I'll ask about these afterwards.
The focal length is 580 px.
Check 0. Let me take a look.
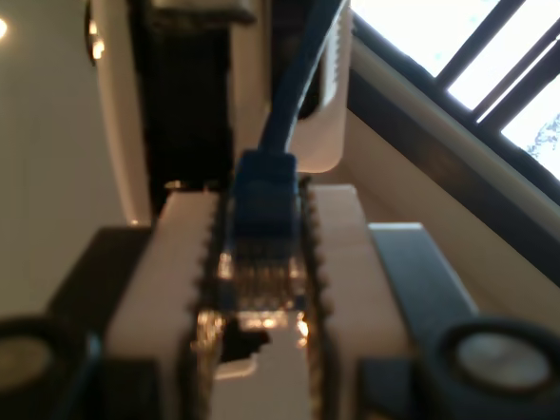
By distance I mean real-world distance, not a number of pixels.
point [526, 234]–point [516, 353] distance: 222 centimetres.
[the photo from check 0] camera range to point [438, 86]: 223 centimetres.
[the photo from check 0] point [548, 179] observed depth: 228 centimetres.
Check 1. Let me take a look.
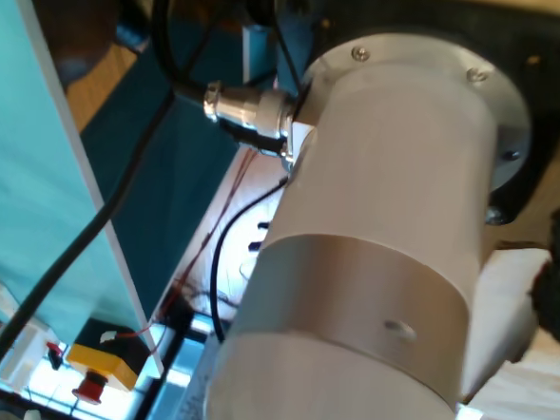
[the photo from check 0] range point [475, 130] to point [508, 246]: 46 centimetres.
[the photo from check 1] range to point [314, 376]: 18 centimetres.
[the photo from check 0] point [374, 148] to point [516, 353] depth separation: 205 centimetres.
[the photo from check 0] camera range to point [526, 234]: 212 centimetres.
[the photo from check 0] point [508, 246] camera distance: 214 centimetres.
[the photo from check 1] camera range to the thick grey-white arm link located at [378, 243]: 21 centimetres.
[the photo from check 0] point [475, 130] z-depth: 225 centimetres.
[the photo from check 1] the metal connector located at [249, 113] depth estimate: 29 centimetres.
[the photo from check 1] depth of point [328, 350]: 19 centimetres.
